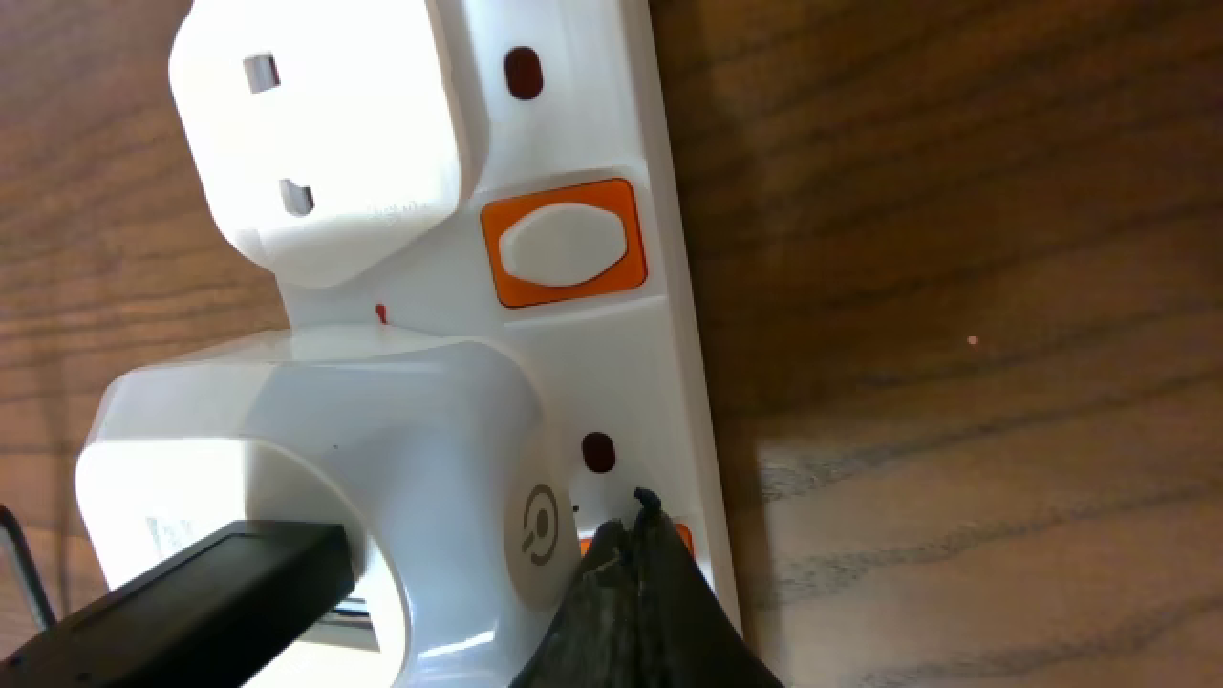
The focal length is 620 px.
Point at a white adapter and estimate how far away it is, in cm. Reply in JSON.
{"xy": [316, 102], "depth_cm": 8.7}
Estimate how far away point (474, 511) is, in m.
0.068
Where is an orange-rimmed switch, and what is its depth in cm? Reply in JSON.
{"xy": [562, 232], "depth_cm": 8.7}
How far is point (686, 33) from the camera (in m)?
0.095
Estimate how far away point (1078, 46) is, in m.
0.081
